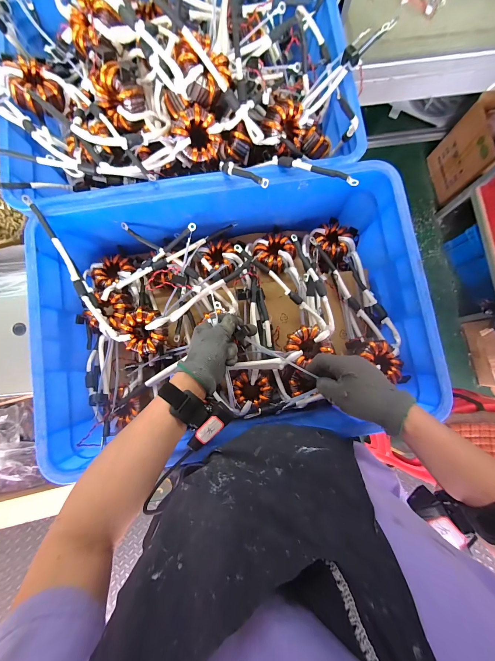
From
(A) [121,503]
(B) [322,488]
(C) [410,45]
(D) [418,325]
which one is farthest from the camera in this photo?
(C) [410,45]

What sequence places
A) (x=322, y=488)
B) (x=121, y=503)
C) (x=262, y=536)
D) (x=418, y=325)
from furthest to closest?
(x=418, y=325) > (x=121, y=503) > (x=322, y=488) > (x=262, y=536)

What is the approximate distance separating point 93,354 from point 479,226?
167.8cm

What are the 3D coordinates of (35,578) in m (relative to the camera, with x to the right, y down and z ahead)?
(-0.189, 0.221, 0.232)

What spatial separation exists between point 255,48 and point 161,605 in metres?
0.701

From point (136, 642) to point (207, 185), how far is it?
19.96 inches

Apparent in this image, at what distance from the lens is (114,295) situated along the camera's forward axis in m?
0.474

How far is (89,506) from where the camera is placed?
10.36 inches

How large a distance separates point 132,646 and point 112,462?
0.170 m

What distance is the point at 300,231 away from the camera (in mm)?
555

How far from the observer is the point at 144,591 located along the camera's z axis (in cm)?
16.9

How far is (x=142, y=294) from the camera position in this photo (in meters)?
0.496

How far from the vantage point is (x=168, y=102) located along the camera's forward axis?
0.431 metres

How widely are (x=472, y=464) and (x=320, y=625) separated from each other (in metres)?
0.227

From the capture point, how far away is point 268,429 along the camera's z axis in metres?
0.340

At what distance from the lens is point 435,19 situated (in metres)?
0.692

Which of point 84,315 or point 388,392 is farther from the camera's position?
point 84,315

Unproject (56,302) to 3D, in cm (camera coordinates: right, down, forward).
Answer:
(-32.5, -4.7, 44.3)

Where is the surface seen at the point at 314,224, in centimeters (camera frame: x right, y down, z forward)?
(14.4, -22.8, 56.0)

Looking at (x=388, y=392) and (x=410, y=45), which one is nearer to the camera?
(x=388, y=392)

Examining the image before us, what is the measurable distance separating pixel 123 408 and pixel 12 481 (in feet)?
3.218

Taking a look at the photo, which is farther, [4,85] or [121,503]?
[4,85]

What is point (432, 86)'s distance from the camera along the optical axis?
2.513ft
